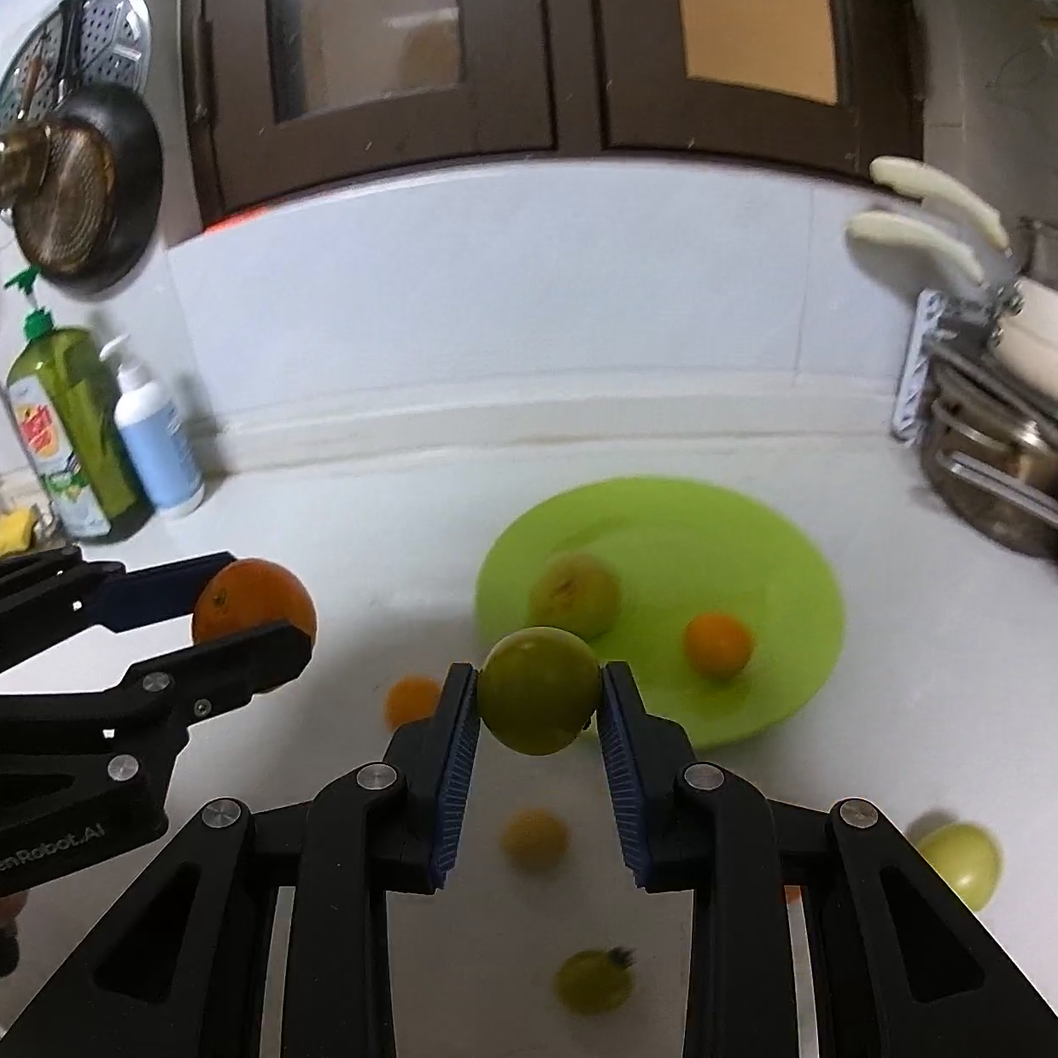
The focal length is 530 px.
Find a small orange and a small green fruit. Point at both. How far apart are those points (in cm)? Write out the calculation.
Small orange: at (717, 643), depth ≈ 25.0 cm
Small green fruit: at (575, 597), depth ≈ 26.3 cm
Offset across the image ≈ 7.5 cm
Depth offset = 26.3 − 25.0 = 1.3 cm
Total distance = √(offset across the image² + depth offset²) = √(7.5² + 1.3²) = 7.6 cm
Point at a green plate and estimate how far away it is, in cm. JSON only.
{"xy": [689, 546], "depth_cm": 34.5}
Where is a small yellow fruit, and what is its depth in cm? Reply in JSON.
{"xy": [532, 836], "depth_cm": 19.0}
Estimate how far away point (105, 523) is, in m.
0.387
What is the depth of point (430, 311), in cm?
41.4
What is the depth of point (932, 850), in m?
0.143
